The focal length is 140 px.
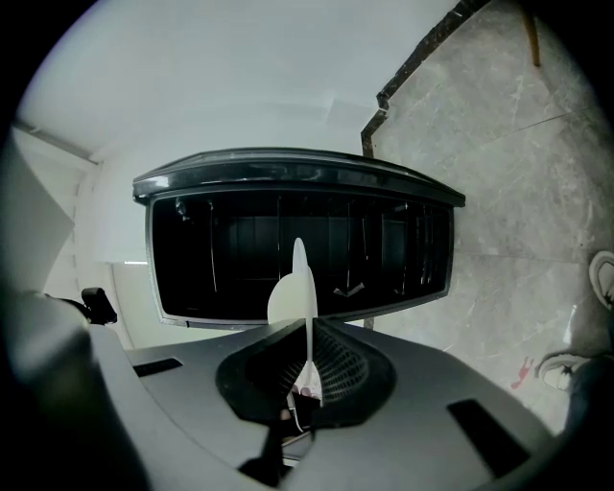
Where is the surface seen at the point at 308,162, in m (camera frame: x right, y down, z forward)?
(-0.004, -0.178, 0.282)

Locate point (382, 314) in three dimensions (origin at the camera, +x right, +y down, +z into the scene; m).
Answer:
(0.230, 0.218, 0.407)

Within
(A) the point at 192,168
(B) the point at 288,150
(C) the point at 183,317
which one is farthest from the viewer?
(B) the point at 288,150

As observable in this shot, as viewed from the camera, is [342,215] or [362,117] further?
[362,117]

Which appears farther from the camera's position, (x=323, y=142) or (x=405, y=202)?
(x=323, y=142)

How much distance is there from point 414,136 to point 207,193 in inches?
40.70

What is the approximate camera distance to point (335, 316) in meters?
0.369

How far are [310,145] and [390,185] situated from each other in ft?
2.817

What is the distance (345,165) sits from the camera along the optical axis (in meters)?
0.291

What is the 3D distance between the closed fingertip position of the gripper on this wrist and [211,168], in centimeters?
35.5

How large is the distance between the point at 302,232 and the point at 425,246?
1.717 ft

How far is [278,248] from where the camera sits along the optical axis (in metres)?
0.645

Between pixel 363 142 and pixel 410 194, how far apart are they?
0.989 meters

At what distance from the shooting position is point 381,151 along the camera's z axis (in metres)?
0.938

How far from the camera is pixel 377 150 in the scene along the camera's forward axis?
0.983 meters

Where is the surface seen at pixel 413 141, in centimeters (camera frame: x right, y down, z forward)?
(59.9, -61.1, 62.3)

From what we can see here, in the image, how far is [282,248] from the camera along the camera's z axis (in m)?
0.653

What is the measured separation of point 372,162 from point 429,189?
37.4 centimetres

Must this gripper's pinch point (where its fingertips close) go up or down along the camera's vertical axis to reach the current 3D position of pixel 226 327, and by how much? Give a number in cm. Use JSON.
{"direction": "down", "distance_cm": 16.0}

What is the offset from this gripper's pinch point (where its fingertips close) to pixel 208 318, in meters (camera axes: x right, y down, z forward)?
(-0.263, 0.141, 0.206)

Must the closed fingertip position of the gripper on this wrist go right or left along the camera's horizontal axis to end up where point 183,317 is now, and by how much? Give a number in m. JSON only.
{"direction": "left", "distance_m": 0.348}

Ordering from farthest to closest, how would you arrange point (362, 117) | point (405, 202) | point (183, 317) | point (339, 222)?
1. point (362, 117)
2. point (339, 222)
3. point (405, 202)
4. point (183, 317)

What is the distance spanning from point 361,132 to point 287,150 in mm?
890

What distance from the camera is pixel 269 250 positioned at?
2.121ft

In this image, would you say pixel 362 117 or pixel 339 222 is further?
pixel 362 117

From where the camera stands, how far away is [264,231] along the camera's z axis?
2.104 feet

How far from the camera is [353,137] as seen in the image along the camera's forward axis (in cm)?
99.6
